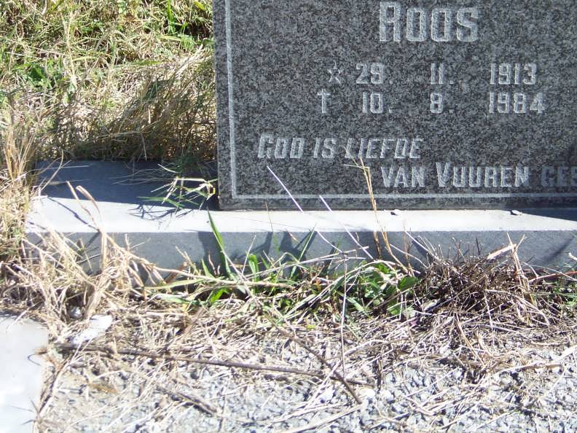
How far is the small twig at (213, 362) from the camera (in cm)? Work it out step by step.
Edges: (57, 346), (367, 384)
Actual span ≈ 35.3 cm
Span in the image = √((367 − 57)² + (384 − 346)²) = 312 px
Focal length ≈ 2680 px
Distance = focal length × actual span / span in the image = 2680 × 35.3 / 312 = 303.2 cm
